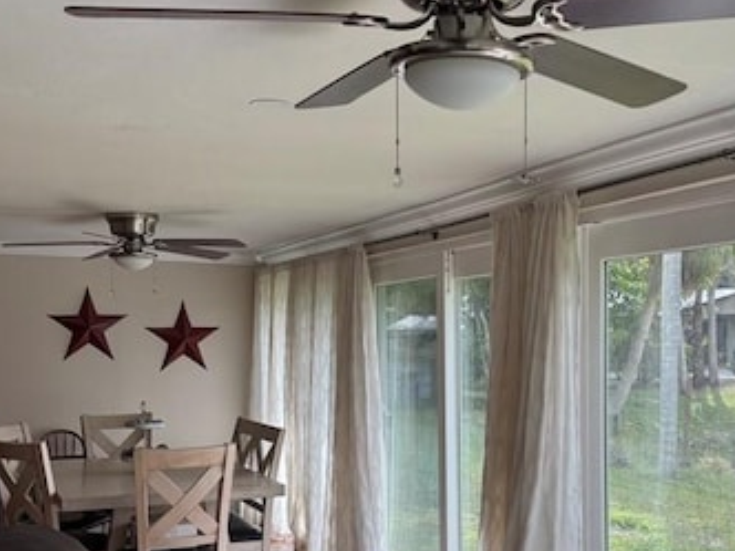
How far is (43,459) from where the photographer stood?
184 inches

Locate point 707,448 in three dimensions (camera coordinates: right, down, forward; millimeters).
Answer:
(1199, 608, 3305)

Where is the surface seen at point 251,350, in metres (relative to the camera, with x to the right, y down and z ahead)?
(-0.96, 0.63, 8.08)

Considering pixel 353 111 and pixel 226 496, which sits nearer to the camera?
pixel 353 111

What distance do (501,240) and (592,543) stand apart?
4.42 ft

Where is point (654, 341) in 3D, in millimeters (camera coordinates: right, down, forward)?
(1084, 251, 3590)

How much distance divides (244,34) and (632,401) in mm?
2154

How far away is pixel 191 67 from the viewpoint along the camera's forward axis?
2632 millimetres

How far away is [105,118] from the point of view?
3.23m

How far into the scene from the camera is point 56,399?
24.7ft

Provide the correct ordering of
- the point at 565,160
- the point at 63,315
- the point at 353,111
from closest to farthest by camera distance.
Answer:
the point at 353,111 < the point at 565,160 < the point at 63,315

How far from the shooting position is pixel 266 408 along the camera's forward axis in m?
7.67

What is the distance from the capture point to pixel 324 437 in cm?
653

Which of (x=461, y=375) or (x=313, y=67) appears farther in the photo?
(x=461, y=375)

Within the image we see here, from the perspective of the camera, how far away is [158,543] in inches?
177

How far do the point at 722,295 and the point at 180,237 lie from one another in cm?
446

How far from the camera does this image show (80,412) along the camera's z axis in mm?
7591

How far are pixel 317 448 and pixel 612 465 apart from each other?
3108mm

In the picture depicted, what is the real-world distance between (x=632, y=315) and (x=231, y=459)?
2.06 metres

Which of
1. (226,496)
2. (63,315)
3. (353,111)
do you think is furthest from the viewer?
(63,315)

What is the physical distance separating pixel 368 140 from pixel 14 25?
5.01 ft

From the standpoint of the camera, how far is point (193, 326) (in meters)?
7.94
